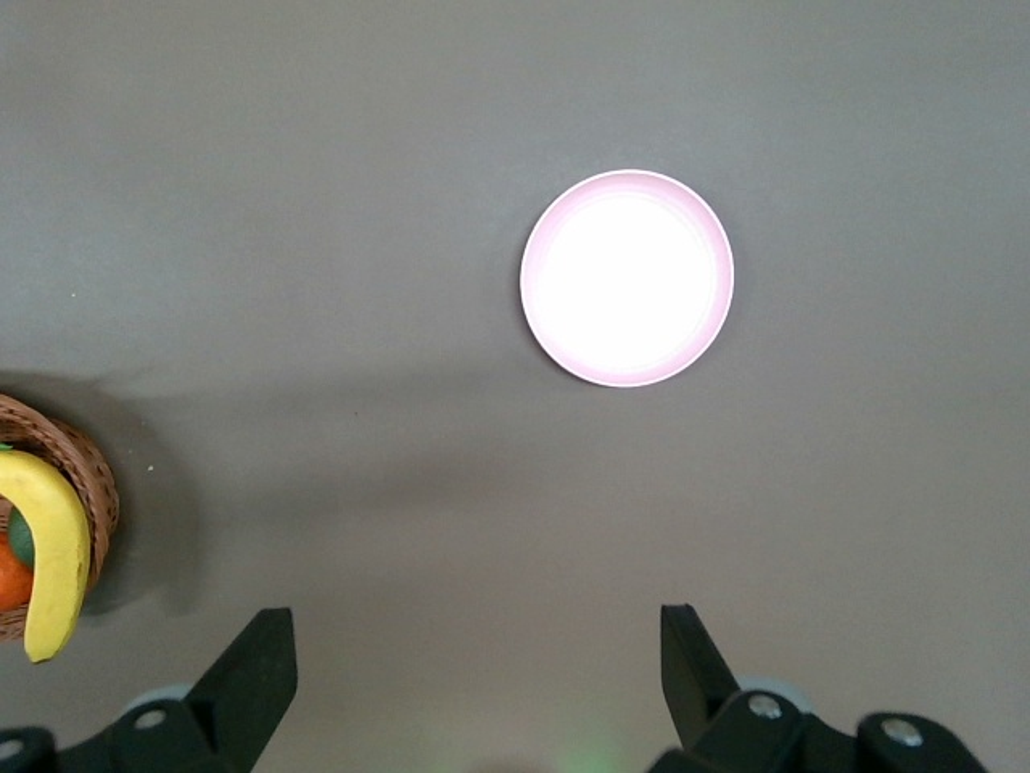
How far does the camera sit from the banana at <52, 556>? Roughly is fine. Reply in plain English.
The photo places the banana at <52, 556> at a depth of 0.52 m.
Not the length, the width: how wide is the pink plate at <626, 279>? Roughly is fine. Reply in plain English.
The width across the pink plate at <626, 279> works out to 0.20 m.
